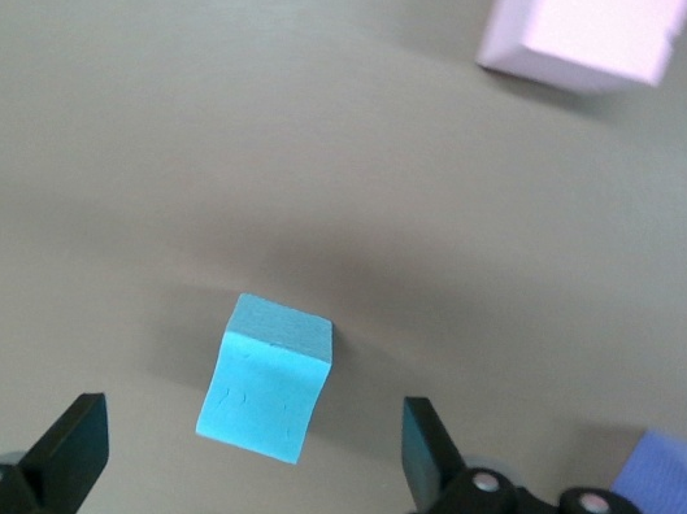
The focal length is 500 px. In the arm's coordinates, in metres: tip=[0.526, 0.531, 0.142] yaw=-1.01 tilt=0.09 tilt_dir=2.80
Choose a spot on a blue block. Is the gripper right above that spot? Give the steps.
Blue block: at (277, 347)
Where the gripper would land: (290, 279)
Error right in the image ≈ -0.003 m
Error up in the image ≈ -0.019 m
Image right, in the arm's axes = (cos(yaw), sin(yaw)) = (cos(-1.01), sin(-1.01)) = (0.532, -0.847)
Image up, in the arm's axes = (-sin(yaw), cos(yaw)) = (0.847, 0.532)
Move = error right · image right + error up · image up = -0.003 · (0.532, -0.847) + (-0.019) · (0.847, 0.532) = (-0.018, -0.008) m
New position = tip + move = (0.526, 0.531) + (-0.018, -0.008) = (0.508, 0.523) m
Distance to move = √((-0.018)² + (-0.008)²) = 0.01970 m
Lined up (within 0.02 m)? 0.01970 < 0.02, so yes
